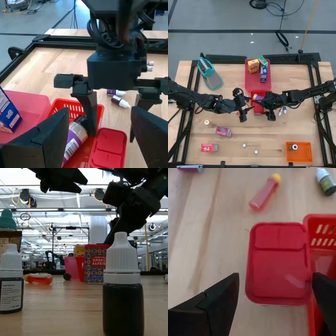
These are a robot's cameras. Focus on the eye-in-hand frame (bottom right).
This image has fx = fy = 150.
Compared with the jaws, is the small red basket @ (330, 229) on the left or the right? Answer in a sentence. Relative to the end effector, the small red basket @ (330, 229) falls on the right.
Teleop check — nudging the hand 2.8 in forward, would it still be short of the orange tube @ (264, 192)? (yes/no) yes
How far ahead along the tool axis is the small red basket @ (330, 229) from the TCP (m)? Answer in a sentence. Ignoring sideways offset, the small red basket @ (330, 229) is ahead of the fingertips along the approach axis by 0.066 m.
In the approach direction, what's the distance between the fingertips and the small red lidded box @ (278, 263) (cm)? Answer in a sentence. In the pointing direction, the distance still to close between the jaws and the small red lidded box @ (278, 263) is 0.8 cm.
